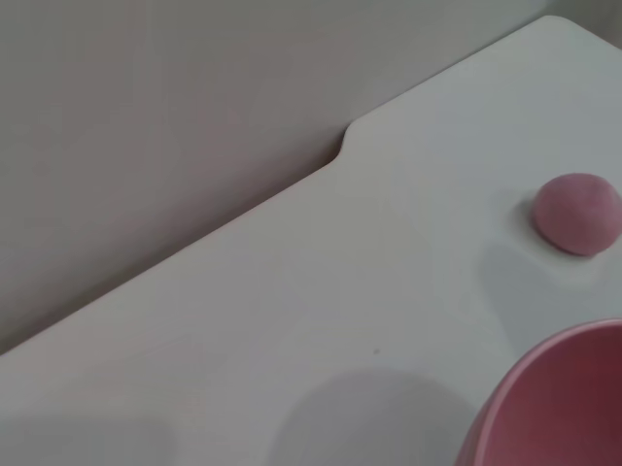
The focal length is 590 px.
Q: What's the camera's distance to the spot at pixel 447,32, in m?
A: It's roughly 0.546 meters from the lens.
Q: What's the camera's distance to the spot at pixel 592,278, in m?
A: It's roughly 0.450 meters from the lens.
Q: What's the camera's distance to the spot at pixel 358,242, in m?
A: It's roughly 0.429 meters from the lens.
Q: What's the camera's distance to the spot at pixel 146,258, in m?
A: It's roughly 0.412 meters from the lens.
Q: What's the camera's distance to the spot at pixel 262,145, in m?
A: It's roughly 0.433 meters from the lens.
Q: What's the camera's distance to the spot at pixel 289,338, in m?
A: It's roughly 0.368 meters from the lens.
